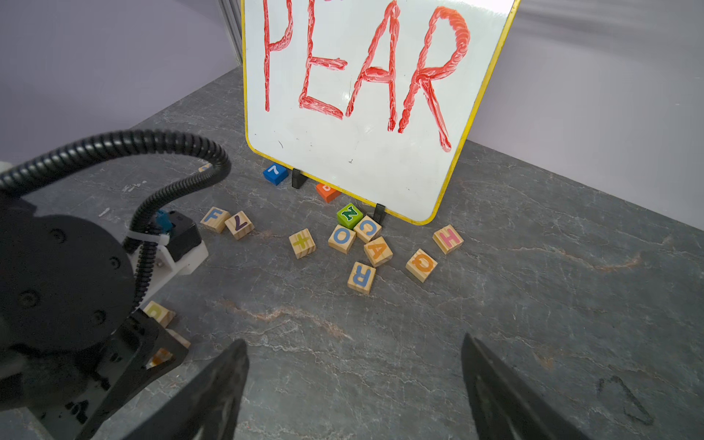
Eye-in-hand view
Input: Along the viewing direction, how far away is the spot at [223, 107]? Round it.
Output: Close to 56 cm.
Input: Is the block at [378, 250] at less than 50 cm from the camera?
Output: Yep.
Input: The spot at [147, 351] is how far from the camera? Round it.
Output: Roughly 18 cm from the viewpoint.
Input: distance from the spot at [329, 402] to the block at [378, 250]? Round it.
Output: My estimate is 17 cm.
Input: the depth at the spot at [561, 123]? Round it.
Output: It's about 40 cm away.
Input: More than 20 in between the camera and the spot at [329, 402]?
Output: Nope.
